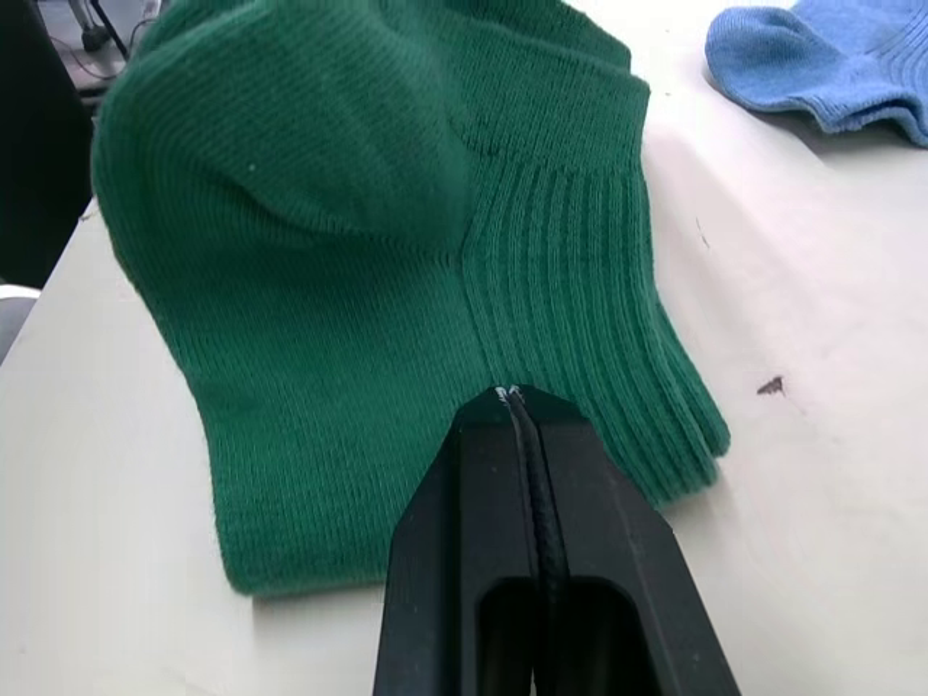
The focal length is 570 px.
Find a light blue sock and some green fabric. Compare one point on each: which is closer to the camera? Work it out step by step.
Light blue sock: pixel (846, 61), depth ≈ 17.5 cm
Green fabric: pixel (374, 206), depth ≈ 9.7 cm
Depths: 9.7 < 17.5
Closer to the camera: green fabric
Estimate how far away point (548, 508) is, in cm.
6.5
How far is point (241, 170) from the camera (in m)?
0.079
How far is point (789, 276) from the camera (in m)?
0.125
